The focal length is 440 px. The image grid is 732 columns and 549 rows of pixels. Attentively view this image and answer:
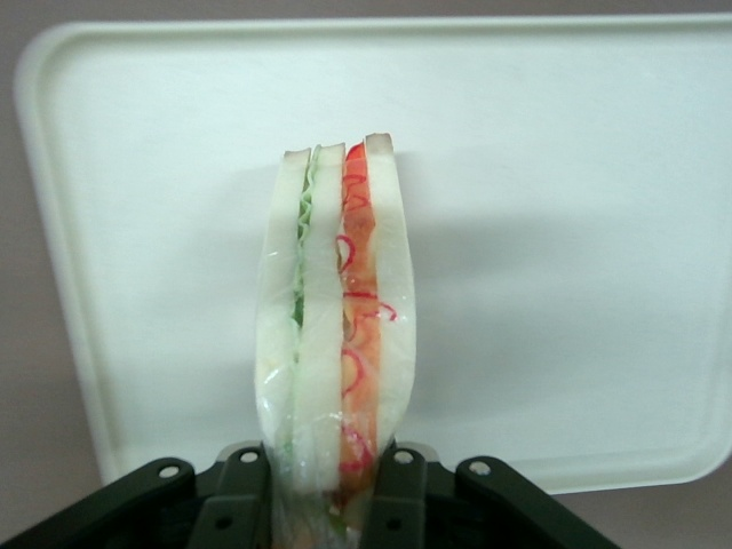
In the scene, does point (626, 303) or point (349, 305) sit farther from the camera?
point (626, 303)

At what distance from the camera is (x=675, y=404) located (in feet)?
0.91

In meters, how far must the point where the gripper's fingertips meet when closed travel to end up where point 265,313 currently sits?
0.06

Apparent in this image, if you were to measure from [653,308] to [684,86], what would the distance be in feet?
0.39

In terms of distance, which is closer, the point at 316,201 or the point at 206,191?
the point at 316,201

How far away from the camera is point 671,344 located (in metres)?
0.27

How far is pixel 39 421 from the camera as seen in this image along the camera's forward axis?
0.25m

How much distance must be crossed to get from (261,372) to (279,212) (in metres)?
0.06

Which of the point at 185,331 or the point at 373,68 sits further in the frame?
the point at 185,331

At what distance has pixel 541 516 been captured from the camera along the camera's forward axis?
3.68 inches

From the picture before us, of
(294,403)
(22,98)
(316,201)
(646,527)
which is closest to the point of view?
(294,403)

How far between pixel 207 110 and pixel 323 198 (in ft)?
0.32

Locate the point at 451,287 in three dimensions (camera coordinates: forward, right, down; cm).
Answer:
(24.2, 4.5, 0.4)

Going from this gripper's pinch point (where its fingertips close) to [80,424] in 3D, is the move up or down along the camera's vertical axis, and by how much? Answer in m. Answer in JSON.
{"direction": "down", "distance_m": 0.030}

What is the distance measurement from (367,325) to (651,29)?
216 millimetres

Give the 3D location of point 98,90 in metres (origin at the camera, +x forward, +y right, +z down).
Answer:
(0.205, -0.125, -0.088)

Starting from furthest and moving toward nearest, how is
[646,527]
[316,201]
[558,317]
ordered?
[646,527] > [558,317] > [316,201]

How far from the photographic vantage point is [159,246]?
22.6cm

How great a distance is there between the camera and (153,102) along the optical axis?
20.8 centimetres

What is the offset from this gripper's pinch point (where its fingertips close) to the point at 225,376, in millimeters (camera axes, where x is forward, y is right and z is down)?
(84, -68, 1)

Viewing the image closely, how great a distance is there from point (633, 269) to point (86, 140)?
0.29 meters

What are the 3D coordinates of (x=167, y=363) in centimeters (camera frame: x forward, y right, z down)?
(24.3, -11.1, 4.5)

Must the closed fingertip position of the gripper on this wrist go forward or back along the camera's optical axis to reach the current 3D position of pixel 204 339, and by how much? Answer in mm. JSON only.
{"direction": "forward", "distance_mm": 78}

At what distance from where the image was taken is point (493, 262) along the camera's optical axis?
0.792ft

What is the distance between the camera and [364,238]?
0.14 metres

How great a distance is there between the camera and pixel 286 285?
0.14 meters

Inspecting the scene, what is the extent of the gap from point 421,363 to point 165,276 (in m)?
0.15
